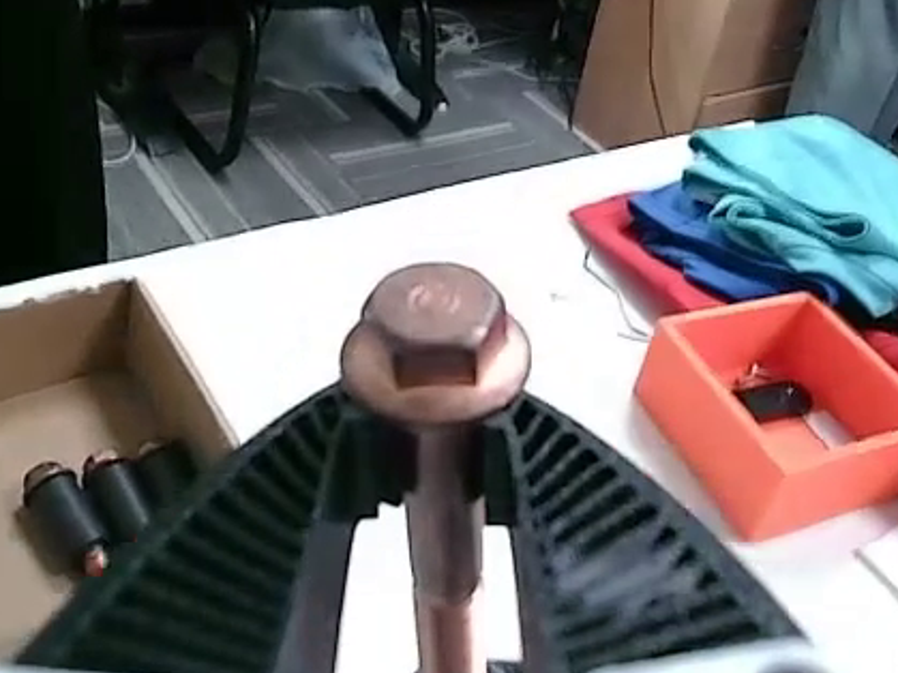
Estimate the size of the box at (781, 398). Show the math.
Physical span ≈ 11.4 cm
Endpoints: (713, 309), (862, 505)
Apparent span = sqrt((862 - 713)^2 + (505 - 309)^2) = 246 px
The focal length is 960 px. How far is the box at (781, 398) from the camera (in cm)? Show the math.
Distance = focal length * physical span / apparent span = 960 * 11.4 / 246 = 44.5 cm
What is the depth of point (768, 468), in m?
0.419
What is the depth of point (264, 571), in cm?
9.3
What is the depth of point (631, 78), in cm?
208.1
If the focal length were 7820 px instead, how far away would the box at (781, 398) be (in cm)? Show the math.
Distance = focal length * physical span / apparent span = 7820 * 11.4 / 246 = 362.4 cm
